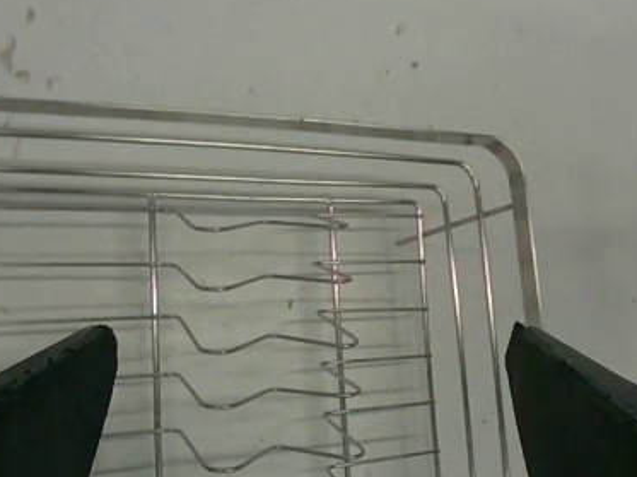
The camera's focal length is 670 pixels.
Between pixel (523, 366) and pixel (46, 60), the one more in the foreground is pixel (523, 366).
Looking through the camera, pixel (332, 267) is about 44 cm away.
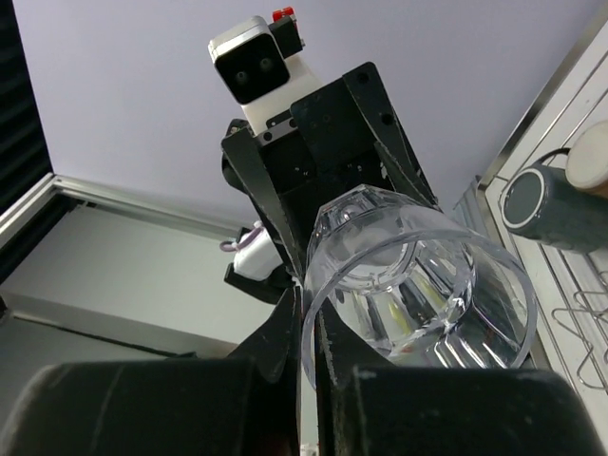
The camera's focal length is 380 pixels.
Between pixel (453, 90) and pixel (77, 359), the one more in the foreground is pixel (453, 90).
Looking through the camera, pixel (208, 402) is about 3 cm away.
